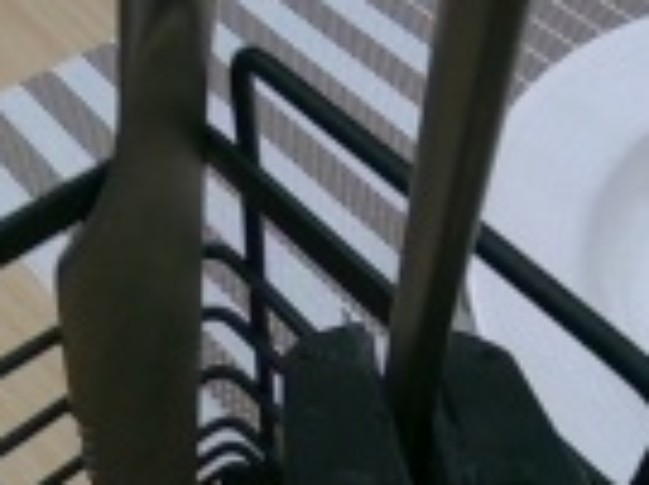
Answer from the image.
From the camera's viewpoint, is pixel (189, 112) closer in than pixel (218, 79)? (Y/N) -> Y
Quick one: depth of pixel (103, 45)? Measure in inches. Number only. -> 13.8
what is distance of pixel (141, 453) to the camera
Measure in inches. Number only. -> 5.7
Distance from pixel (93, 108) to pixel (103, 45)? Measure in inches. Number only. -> 1.2
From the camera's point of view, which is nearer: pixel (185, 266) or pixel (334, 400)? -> pixel (334, 400)
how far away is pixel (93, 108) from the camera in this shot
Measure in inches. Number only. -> 13.0
